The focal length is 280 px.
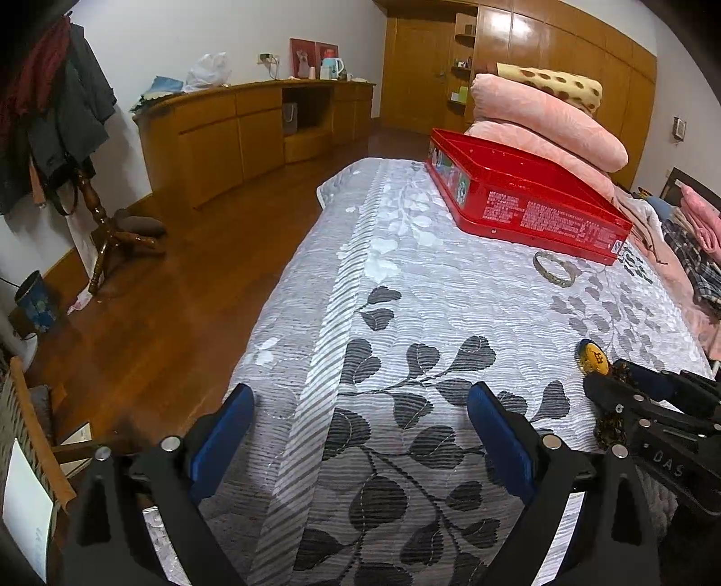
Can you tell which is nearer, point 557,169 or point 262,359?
point 262,359

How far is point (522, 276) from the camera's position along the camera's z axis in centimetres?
20.6

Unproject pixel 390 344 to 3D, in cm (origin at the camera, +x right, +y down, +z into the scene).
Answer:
(1.6, 2.0, 15.0)

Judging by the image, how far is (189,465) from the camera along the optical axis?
2.27 inches

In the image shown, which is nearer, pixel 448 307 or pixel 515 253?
pixel 448 307

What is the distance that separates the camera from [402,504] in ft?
0.296

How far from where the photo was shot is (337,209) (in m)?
0.262

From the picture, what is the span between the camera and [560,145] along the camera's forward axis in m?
0.673

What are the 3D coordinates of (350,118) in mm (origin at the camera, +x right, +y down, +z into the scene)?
(-89, -1682, 2065)

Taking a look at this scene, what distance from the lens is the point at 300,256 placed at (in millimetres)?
209

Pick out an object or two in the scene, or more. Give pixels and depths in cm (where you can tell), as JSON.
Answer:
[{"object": "coat stand", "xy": [92, 201]}, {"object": "long wooden cabinet", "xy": [253, 126], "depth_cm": 124.7}, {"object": "wooden floor", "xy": [180, 271], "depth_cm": 96.8}, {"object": "bangle", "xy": [553, 269]}, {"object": "pendant", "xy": [595, 359], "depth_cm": 13.5}, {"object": "tin", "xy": [532, 199], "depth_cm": 21.0}]

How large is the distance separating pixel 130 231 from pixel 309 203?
3.158 feet

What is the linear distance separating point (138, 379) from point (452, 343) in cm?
90.8

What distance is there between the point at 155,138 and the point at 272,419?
1602 millimetres

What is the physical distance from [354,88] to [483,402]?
265.9cm

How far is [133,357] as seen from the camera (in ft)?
2.227

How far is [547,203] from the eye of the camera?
0.690ft

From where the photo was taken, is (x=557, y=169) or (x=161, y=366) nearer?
(x=557, y=169)
